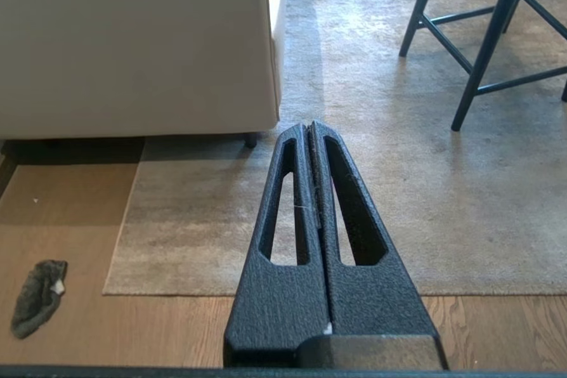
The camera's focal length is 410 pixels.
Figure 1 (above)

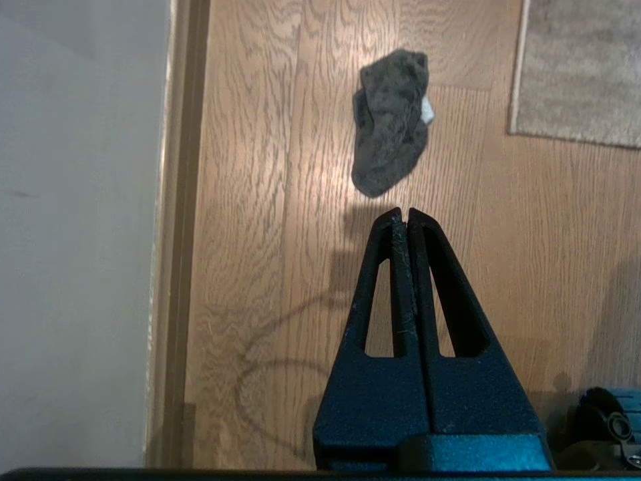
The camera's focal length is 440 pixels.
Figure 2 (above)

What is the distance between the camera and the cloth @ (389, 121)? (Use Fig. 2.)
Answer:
approx. 19.9 inches
